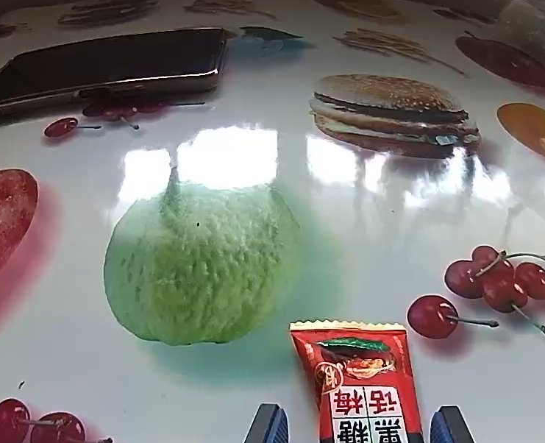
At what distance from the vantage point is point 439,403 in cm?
12.5

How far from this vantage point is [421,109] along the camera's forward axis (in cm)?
24.3

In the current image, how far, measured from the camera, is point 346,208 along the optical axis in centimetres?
18.3

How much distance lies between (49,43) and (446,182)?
305 millimetres

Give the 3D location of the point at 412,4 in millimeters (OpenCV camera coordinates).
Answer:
(120, -211, 381)

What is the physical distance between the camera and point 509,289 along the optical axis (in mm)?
157

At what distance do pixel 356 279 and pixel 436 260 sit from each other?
0.03 m

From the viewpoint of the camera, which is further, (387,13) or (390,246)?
(387,13)

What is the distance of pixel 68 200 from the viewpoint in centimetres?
18.4

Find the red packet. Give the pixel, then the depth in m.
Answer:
(369, 421), 0.109 m

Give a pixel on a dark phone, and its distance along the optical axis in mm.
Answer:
(107,65), 253 mm

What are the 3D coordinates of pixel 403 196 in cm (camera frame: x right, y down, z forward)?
(5.6, -1.2, 19.0)

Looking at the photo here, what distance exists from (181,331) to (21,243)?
85 mm

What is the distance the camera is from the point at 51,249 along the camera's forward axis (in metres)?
0.17

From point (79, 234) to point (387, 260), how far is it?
121 millimetres

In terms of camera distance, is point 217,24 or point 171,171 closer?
point 171,171

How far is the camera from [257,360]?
0.14 metres

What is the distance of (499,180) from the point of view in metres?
0.20
